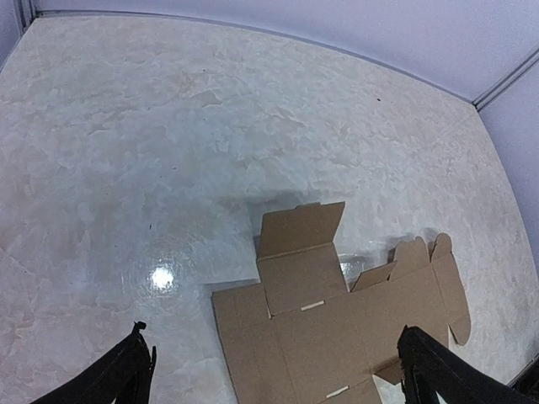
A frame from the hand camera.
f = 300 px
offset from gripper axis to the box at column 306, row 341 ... Right: 4 cm and down: 17 cm.
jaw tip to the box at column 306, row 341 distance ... 22 cm.
